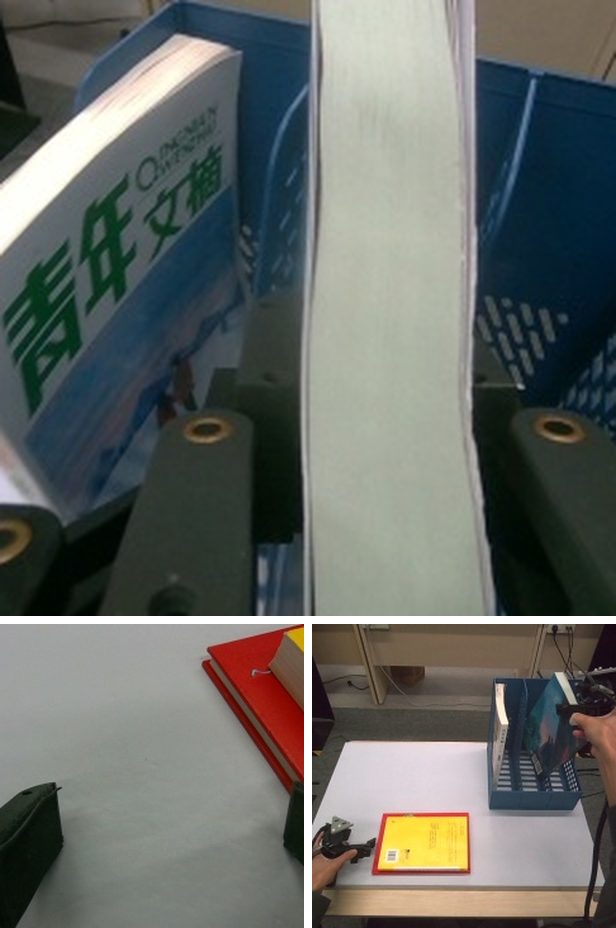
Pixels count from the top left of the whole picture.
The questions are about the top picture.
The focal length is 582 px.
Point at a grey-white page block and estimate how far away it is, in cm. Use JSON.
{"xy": [393, 308], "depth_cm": 7.7}
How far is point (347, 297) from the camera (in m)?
0.078
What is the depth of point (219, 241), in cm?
33.5
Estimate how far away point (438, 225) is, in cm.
7.9
